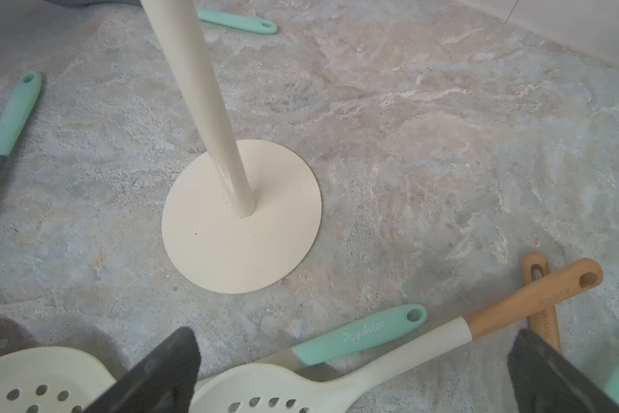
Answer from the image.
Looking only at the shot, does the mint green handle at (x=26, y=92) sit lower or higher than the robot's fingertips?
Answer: In the shot, the mint green handle at (x=26, y=92) appears higher than the robot's fingertips.
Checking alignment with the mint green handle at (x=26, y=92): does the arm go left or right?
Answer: I'm going with left.
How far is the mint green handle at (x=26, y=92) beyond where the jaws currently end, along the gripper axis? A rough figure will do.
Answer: 10 inches or so.
